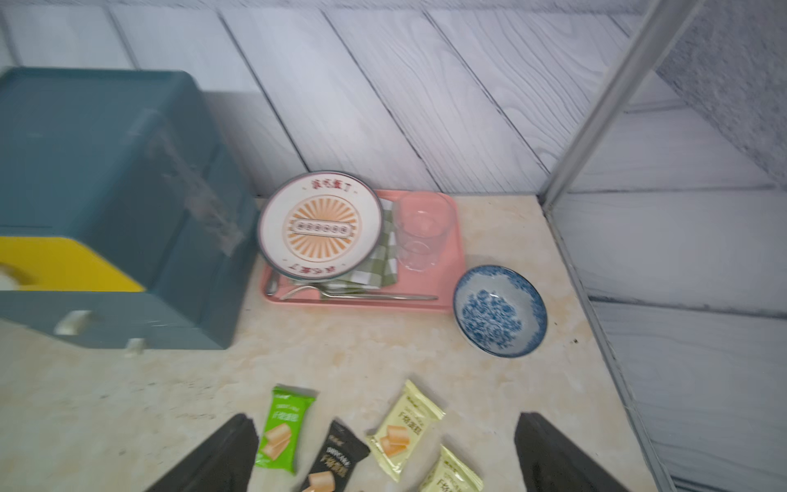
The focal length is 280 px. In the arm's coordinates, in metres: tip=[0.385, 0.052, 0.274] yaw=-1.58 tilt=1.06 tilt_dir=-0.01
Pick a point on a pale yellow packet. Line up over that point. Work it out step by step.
Pale yellow packet: at (413, 412)
Spot straight below the gripper: (391, 442)
Error right in the picture: about 0.026 m
Error up in the picture: about 0.027 m
Picture right, in the arm's axes = (cos(yaw), sin(yaw)) = (cos(-1.58), sin(-1.58)) = (-0.009, -1.000)
Picture up, in the arm's axes = (-sin(yaw), cos(yaw)) = (1.000, -0.009)
Move = error right * picture right + error up * picture up = 0.026 * (-0.009, -1.000) + 0.027 * (1.000, -0.009) = (0.027, -0.026) m
Goal = tip + move = (0.385, 0.052) + (0.027, -0.026) = (0.412, 0.026) m
Length of the move = sqrt(0.027^2 + (-0.026)^2) = 0.037 m
Lined up already (within 0.02 m)? 0.037 >= 0.02, so no
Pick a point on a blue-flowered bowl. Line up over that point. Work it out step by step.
Blue-flowered bowl: at (498, 304)
Spot straight below the gripper: (391, 442)
Error right in the picture: about 0.150 m
Error up in the picture: about 0.154 m
Picture right, in the arm's axes = (cos(yaw), sin(yaw)) = (cos(-1.58), sin(-1.58)) = (-0.009, -1.000)
Picture up, in the arm's axes = (-sin(yaw), cos(yaw)) = (1.000, -0.009)
Move = error right * picture right + error up * picture up = 0.150 * (-0.009, -1.000) + 0.154 * (1.000, -0.009) = (0.153, -0.151) m
Goal = tip + move = (0.385, 0.052) + (0.153, -0.151) = (0.538, -0.099) m
Length of the move = sqrt(0.153^2 + (-0.151)^2) = 0.215 m
Lined up already (within 0.02 m)? 0.215 >= 0.02, so no
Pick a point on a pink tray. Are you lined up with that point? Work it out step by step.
Pink tray: at (435, 282)
Spot straight below the gripper: (391, 442)
Error right in the picture: about 0.066 m
Error up in the picture: about 0.191 m
Picture right, in the arm's axes = (cos(yaw), sin(yaw)) = (cos(-1.58), sin(-1.58)) = (-0.009, -1.000)
Picture up, in the arm's axes = (-sin(yaw), cos(yaw)) = (1.000, -0.009)
Move = error right * picture right + error up * picture up = 0.066 * (-0.009, -1.000) + 0.191 * (1.000, -0.009) = (0.190, -0.068) m
Goal = tip + move = (0.385, 0.052) + (0.190, -0.068) = (0.575, -0.016) m
Length of the move = sqrt(0.190^2 + (-0.068)^2) = 0.202 m
Lined up (within 0.02 m)? 0.202 >= 0.02, so no
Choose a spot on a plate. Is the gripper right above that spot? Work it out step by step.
Plate: at (321, 219)
Spot straight below the gripper: (391, 442)
Error right in the picture: about -0.119 m
Error up in the picture: about 0.287 m
Picture right, in the arm's axes = (cos(yaw), sin(yaw)) = (cos(-1.58), sin(-1.58)) = (-0.009, -1.000)
Picture up, in the arm's axes = (-sin(yaw), cos(yaw)) = (1.000, -0.009)
Move = error right * picture right + error up * picture up = -0.119 * (-0.009, -1.000) + 0.287 * (1.000, -0.009) = (0.288, 0.116) m
Goal = tip + move = (0.385, 0.052) + (0.288, 0.116) = (0.673, 0.168) m
Length of the move = sqrt(0.288^2 + 0.116^2) = 0.310 m
Lined up (within 0.02 m)? 0.310 >= 0.02, so no
